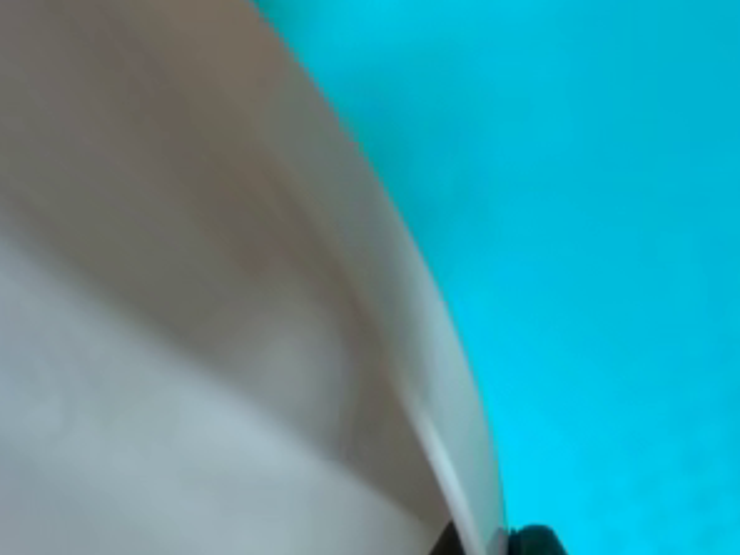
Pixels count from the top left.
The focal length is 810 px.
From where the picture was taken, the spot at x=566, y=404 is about 240 millimeters away.
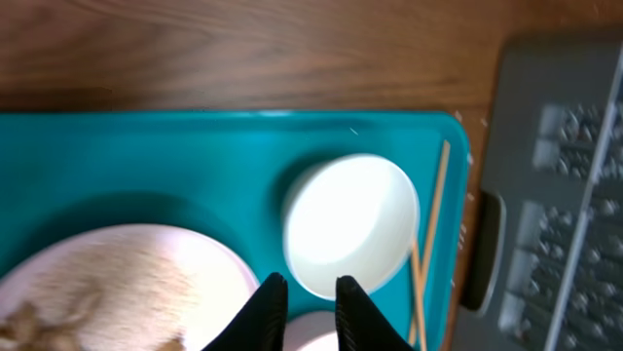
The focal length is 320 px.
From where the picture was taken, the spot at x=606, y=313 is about 299 millimeters away.
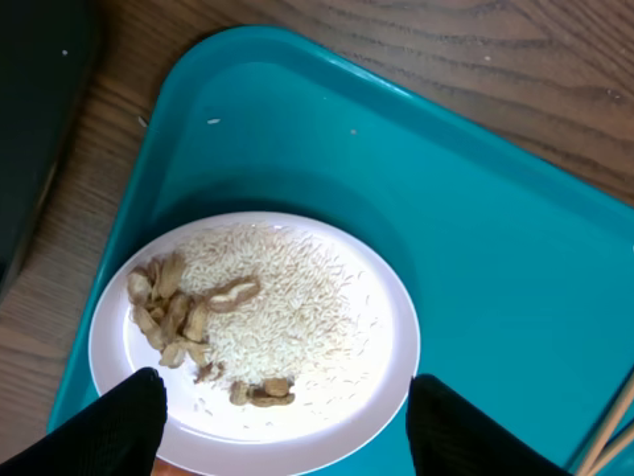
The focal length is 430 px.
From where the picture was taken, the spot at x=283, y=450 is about 282 millimeters away.
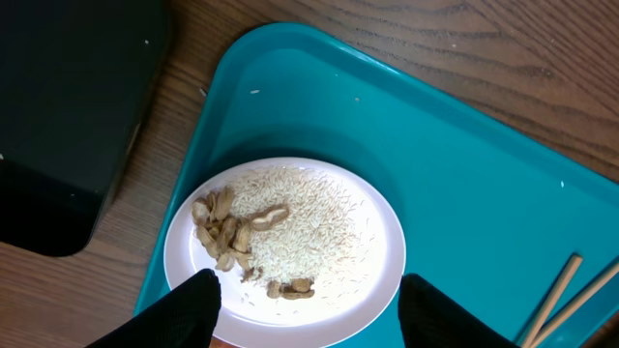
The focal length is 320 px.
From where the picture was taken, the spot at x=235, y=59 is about 190 millimeters away.
